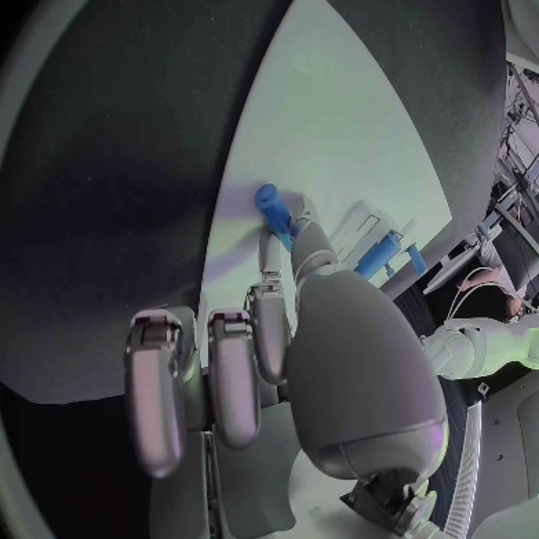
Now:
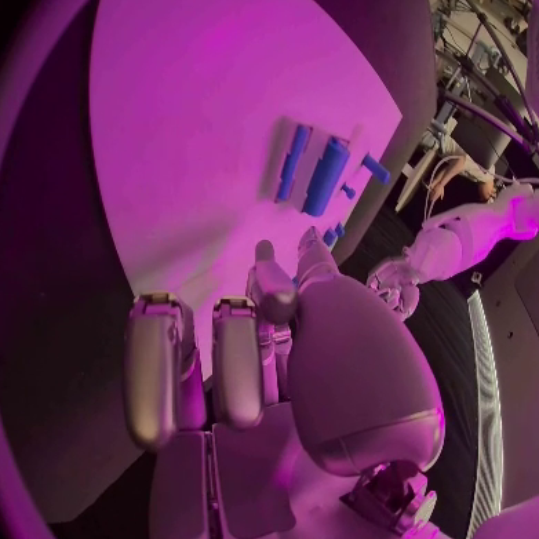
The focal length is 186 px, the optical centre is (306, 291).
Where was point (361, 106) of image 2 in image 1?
[420, 207]
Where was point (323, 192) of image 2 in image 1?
[370, 267]
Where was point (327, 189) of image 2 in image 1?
[374, 266]
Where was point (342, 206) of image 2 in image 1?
[380, 279]
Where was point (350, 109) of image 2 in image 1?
[410, 208]
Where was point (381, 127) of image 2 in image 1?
[430, 225]
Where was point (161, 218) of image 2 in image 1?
[249, 236]
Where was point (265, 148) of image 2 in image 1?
[339, 218]
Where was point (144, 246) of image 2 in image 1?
[227, 248]
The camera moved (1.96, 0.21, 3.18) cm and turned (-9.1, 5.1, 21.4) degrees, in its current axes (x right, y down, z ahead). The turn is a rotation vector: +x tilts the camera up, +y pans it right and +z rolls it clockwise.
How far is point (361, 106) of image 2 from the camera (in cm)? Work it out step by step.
In image 1: (420, 207)
Lens distortion: too large to triangulate
Estimated depth ≈ 15.8 cm
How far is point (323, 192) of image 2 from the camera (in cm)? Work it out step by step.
In image 1: (370, 267)
Lens distortion: too large to triangulate
Estimated depth ≈ 16.2 cm
